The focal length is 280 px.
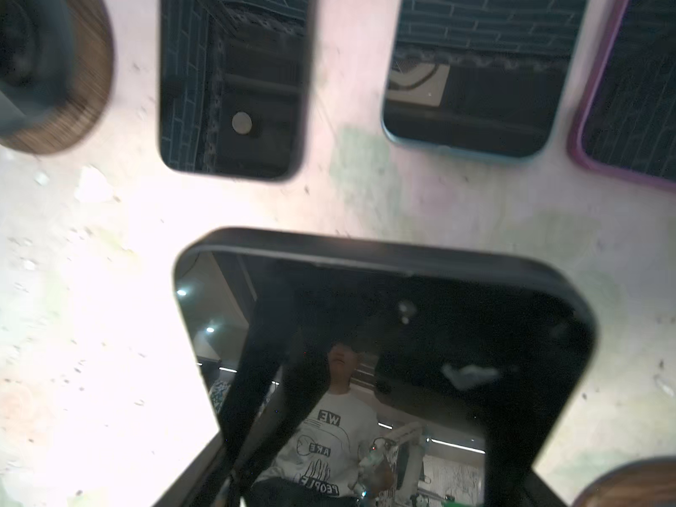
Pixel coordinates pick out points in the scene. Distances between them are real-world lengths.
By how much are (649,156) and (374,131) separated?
0.362 feet

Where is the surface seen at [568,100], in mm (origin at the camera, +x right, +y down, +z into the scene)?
(97, -60, 119)

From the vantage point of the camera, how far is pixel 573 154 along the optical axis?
11.8 cm

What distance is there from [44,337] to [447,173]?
242mm

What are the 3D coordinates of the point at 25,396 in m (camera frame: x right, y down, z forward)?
(-0.193, 0.082, 0.181)

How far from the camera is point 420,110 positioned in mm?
123

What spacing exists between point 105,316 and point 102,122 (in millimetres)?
98

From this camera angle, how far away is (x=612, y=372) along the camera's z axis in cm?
12.4

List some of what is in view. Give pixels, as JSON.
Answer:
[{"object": "held phone", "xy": [377, 334]}]

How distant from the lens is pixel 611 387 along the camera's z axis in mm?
125

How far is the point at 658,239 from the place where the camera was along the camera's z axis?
0.117 metres

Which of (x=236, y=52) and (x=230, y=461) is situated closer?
(x=230, y=461)

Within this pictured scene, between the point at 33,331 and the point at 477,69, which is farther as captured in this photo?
the point at 33,331

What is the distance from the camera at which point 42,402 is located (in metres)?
0.180

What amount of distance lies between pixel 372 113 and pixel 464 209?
5.9cm

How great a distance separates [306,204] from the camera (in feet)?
0.465

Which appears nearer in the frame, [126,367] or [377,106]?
[377,106]

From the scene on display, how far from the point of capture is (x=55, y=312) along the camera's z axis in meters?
0.172
